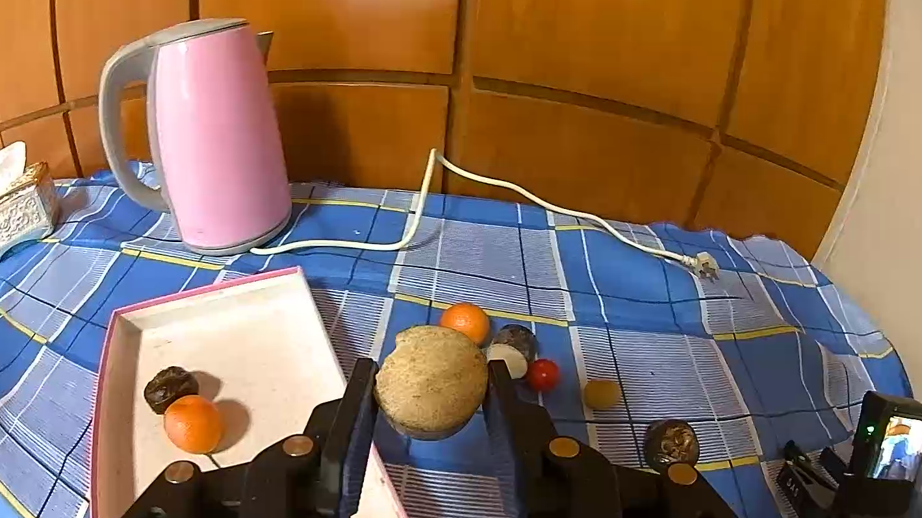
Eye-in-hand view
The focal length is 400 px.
Q: which is nearer, the dark wrinkled fruit seen at <169, 387> or the round tan fruit seen at <431, 387>
(A) the dark wrinkled fruit
(B) the round tan fruit
A: B
Q: Estimate the camera's range to the dark brown fruit seen at <669, 443>.
(A) 22.5 centimeters
(B) 36.4 centimeters
A: A
Q: In this picture, how far from the camera is the pink-rimmed tray?
(A) 62.2 centimeters
(B) 32.2 centimeters
A: B
Q: The pink kettle and the small yellow fruit seen at <601, 393>: which one is nearer to the camera?
(A) the pink kettle
(B) the small yellow fruit
A: B
Q: I want to know how far the dark wrinkled fruit seen at <169, 387> is from the small red fruit seen at <541, 375>.
(A) 91.5 centimeters
(B) 26.7 centimeters
(C) 40.3 centimeters
(D) 60.7 centimeters
A: B
